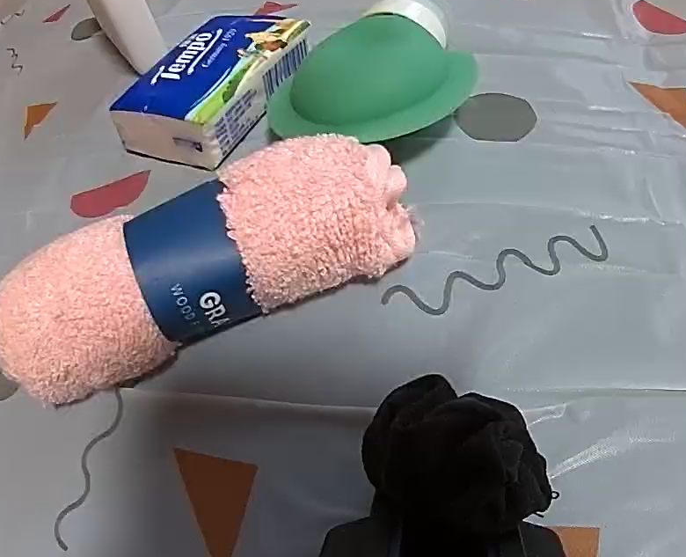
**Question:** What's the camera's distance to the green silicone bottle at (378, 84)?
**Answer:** approximately 164mm

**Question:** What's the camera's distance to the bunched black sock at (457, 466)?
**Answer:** approximately 86mm

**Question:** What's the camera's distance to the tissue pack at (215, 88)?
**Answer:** approximately 189mm

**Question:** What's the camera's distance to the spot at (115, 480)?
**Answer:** approximately 135mm

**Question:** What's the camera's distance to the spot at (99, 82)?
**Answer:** approximately 263mm

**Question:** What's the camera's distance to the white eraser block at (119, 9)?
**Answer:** approximately 216mm

